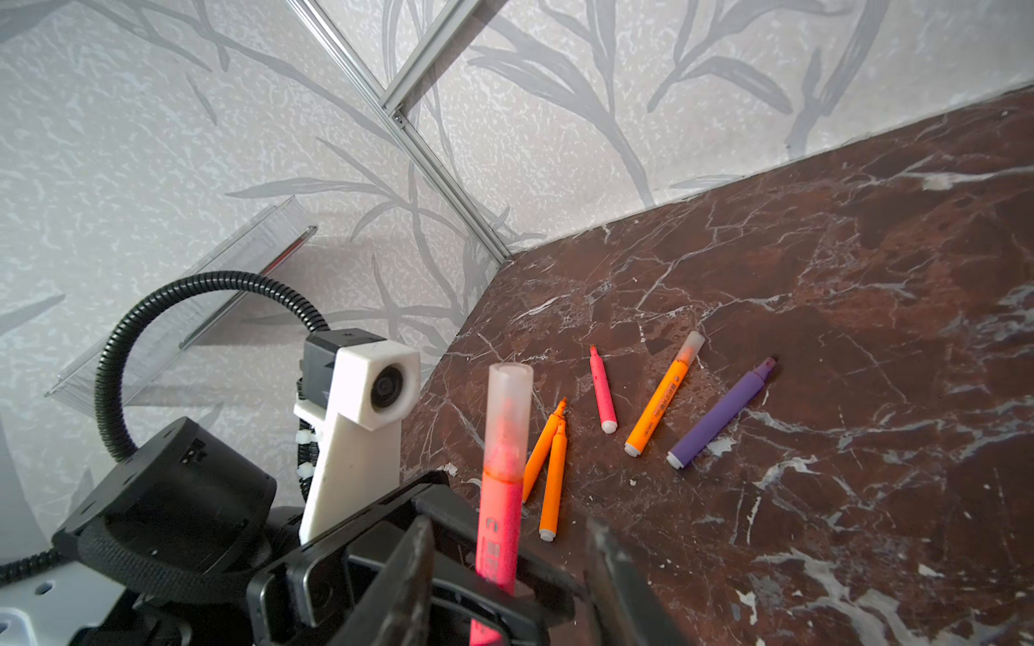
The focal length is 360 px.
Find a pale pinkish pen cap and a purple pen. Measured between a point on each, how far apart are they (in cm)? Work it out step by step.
Pale pinkish pen cap: at (508, 415), depth ≈ 12.4 cm
Purple pen: at (738, 398), depth ≈ 30.0 cm
Offset in the image plane ≈ 19.4 cm
Depth offset = 30.0 − 12.4 = 17.6 cm
Distance = √(offset in the image plane² + depth offset²) = √(19.4² + 17.6²) = 26.2 cm
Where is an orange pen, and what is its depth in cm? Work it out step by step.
Position in the image: (651, 415)
Opposite edges: (629, 454), (698, 333)
Apparent size = √((698 − 629)² + (454 − 333)²) = 139 px
True size ≈ 13.4 cm
Distance from the camera = focal length × true size ÷ apparent size = 360 × 13.4 ÷ 139 = 34.7 cm
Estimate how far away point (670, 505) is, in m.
0.29
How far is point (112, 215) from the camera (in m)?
0.51
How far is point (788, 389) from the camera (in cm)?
29.0
